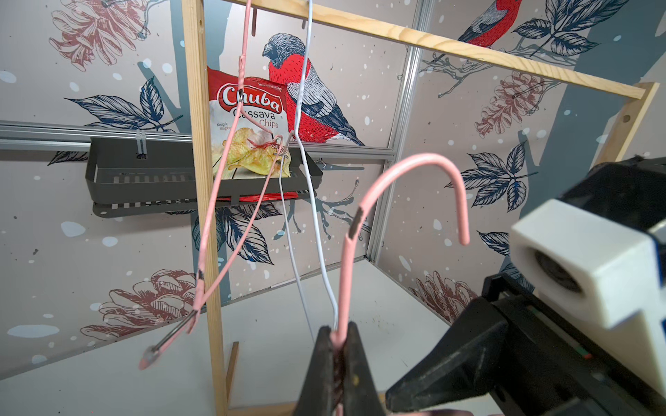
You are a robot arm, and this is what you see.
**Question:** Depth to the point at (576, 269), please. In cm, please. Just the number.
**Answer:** 8.0

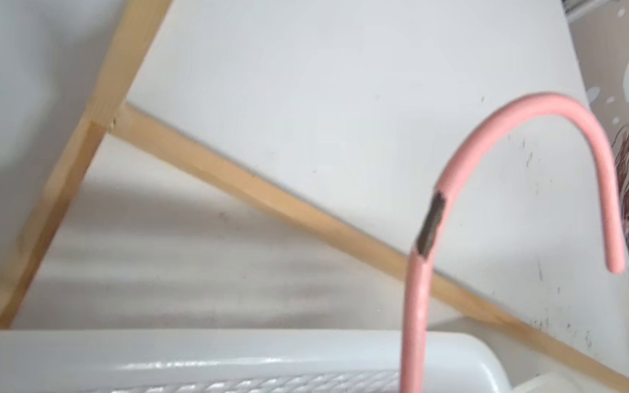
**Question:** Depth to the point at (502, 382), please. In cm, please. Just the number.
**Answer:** 23.6

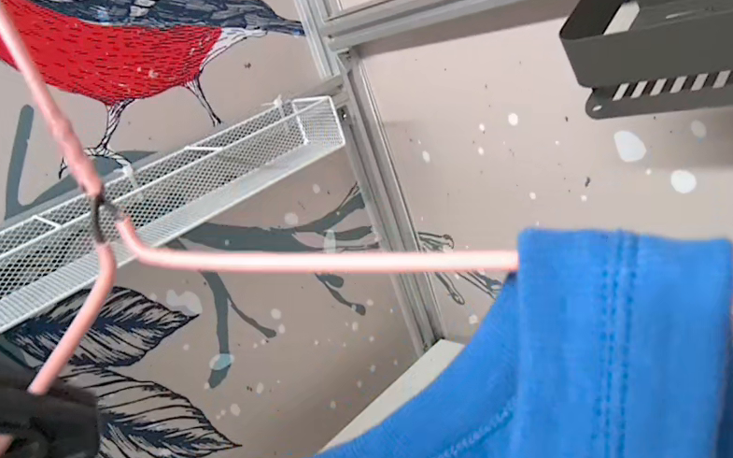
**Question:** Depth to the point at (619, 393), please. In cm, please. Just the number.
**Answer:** 12.9

